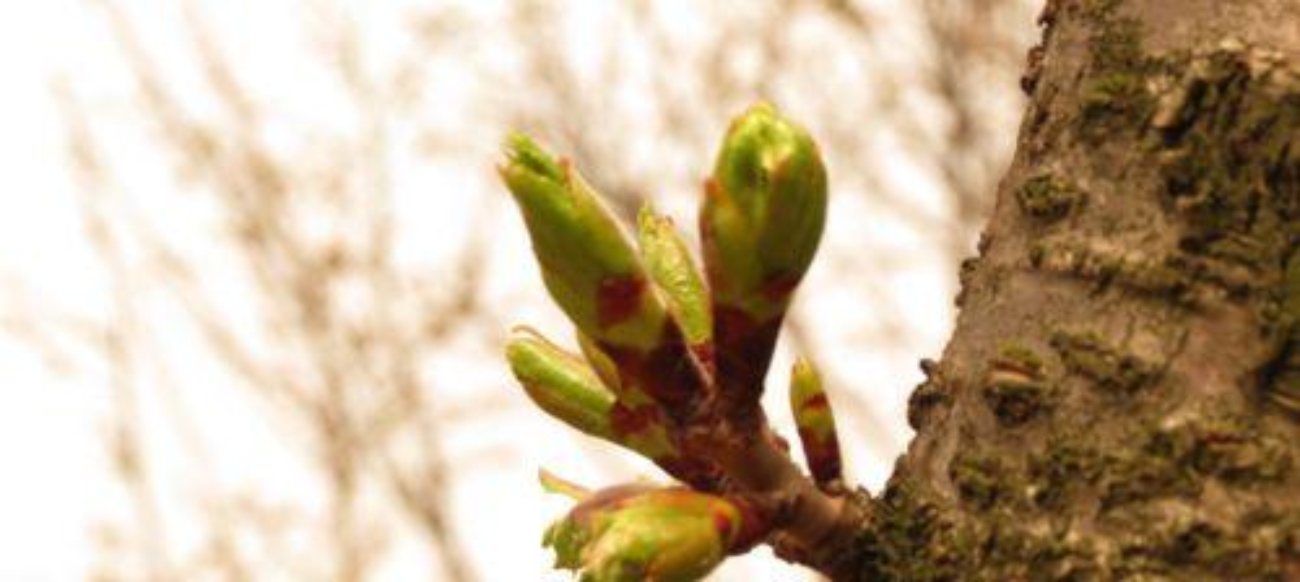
> How far away from the viewer does the green bud at column 583, row 250 sit? Report lengths in centimeters. Round it.
about 13 centimetres
